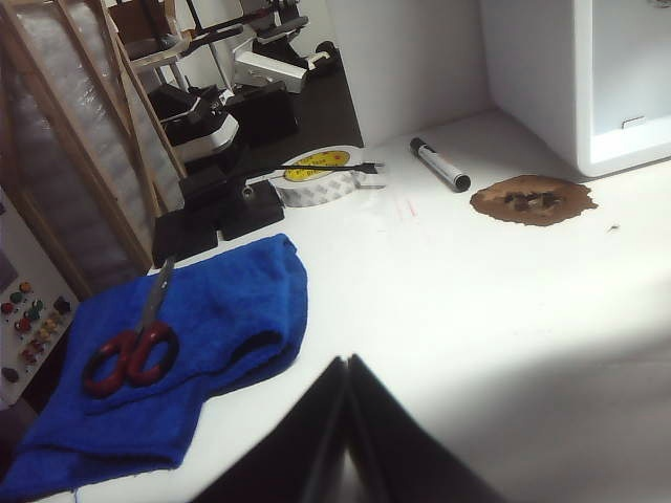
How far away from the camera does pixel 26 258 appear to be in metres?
1.913

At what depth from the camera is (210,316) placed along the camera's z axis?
37.3 centimetres

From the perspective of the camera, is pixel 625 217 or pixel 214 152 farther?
pixel 214 152

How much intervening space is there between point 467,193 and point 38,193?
7.165ft

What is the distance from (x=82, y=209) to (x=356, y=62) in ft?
6.387

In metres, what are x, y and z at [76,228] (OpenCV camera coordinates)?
(-1.237, -0.112, 2.198)

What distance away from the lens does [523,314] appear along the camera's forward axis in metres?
0.315

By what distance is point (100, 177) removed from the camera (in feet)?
6.768

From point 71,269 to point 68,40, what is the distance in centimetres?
101.2

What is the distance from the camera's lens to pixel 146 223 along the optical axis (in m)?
2.365

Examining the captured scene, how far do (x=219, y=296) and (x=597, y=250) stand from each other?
0.948 feet

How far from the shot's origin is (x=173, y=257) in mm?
500

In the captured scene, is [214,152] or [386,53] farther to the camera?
[214,152]

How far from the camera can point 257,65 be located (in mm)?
4983

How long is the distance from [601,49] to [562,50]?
0.117 ft

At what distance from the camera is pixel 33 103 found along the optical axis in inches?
73.18

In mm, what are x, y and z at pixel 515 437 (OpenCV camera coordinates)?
(89, 96, 249)

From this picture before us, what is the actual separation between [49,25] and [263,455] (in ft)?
7.990

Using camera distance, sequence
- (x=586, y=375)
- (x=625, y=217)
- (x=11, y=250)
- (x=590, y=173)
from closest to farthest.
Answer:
(x=586, y=375) < (x=625, y=217) < (x=590, y=173) < (x=11, y=250)

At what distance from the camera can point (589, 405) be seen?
252 mm

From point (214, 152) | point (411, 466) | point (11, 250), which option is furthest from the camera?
point (214, 152)

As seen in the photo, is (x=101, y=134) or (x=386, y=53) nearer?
(x=386, y=53)

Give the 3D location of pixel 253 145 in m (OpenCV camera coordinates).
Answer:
(-0.722, -0.851, 3.741)
